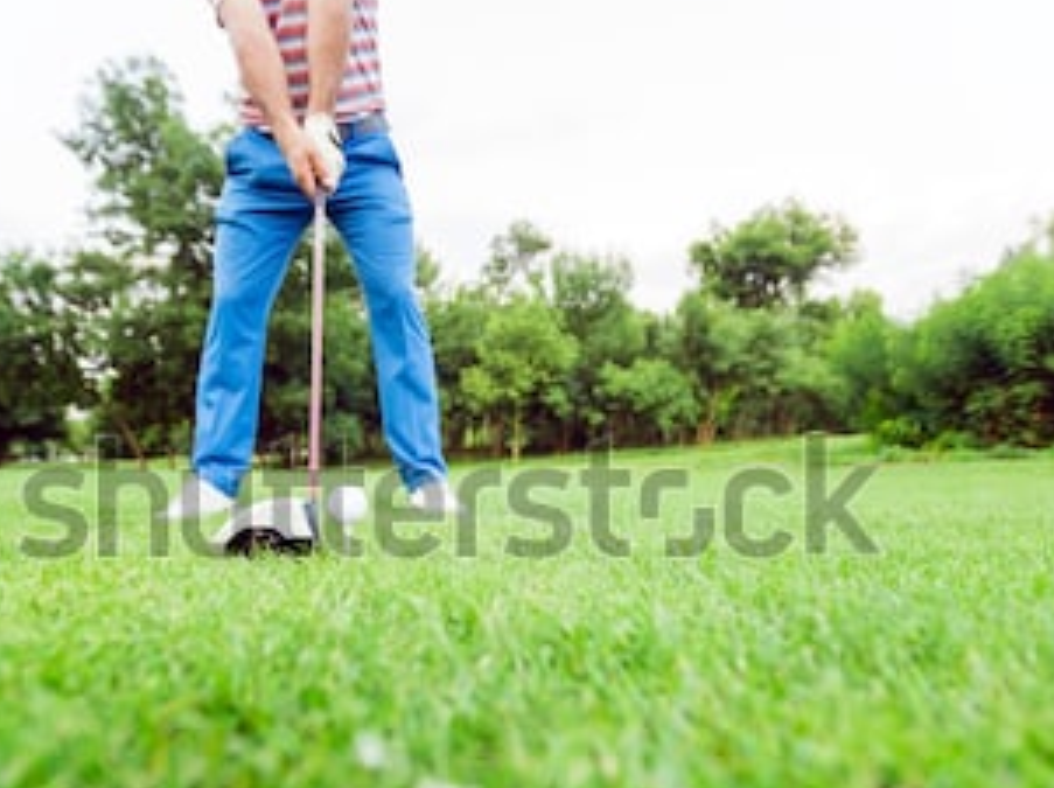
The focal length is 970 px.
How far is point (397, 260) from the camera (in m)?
2.508
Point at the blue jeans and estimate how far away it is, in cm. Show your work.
Pixel: (260, 278)
Endpoints: (236, 492), (348, 141)
Span in pixels = sqrt((348 - 236)**2 + (492 - 141)**2) = 368 px
Real span ~ 93.0 cm
Depth = focal length * real span / span in pixels = 970 * 93.0 / 368 = 245.1 cm
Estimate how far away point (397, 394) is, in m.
2.571
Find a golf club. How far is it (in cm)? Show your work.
Pixel: (292, 513)
Endpoints: (274, 551), (323, 194)
Span in pixels = sqrt((323 - 274)**2 + (551 - 194)**2) = 360 px
Real span ~ 77.8 cm
Depth = focal length * real span / span in pixels = 970 * 77.8 / 360 = 209.6 cm
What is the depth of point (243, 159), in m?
2.435
